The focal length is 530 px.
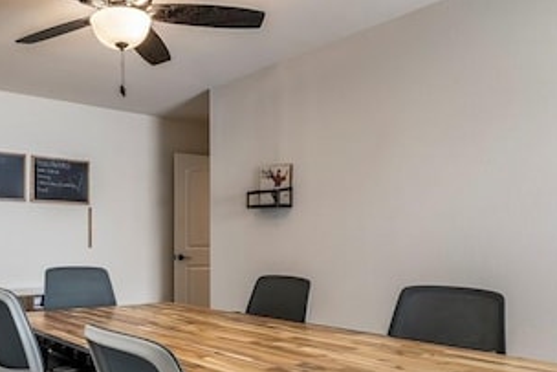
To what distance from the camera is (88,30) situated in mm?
3173

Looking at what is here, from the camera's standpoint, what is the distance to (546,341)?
2.73 metres

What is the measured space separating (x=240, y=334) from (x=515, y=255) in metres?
1.57

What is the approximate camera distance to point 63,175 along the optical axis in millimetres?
4657

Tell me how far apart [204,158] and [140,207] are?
902 millimetres

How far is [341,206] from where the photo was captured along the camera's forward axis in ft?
11.9

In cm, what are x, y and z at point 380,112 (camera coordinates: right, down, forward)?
(59, -43, 349)

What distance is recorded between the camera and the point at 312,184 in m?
3.81

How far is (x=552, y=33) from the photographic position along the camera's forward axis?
2865 mm

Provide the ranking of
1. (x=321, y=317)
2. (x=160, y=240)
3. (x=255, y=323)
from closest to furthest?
(x=255, y=323) < (x=321, y=317) < (x=160, y=240)

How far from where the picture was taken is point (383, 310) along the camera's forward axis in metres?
3.34

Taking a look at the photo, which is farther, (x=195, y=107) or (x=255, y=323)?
(x=195, y=107)

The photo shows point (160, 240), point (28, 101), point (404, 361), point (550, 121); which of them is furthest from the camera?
point (160, 240)

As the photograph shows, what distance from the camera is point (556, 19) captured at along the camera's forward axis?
9.38 feet

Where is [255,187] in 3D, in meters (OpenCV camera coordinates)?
(-0.21, 0.03, 4.20)

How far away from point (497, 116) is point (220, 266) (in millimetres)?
2344

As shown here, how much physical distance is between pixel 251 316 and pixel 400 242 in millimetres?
1088

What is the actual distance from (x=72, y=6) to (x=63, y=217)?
7.58 feet

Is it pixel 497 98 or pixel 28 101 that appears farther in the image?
pixel 28 101

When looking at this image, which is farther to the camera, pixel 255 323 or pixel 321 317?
pixel 321 317

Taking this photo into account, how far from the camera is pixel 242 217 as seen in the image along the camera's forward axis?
14.1 ft

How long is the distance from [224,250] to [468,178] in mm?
2034

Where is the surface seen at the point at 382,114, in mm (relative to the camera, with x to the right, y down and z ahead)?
(601, -422, 3484)
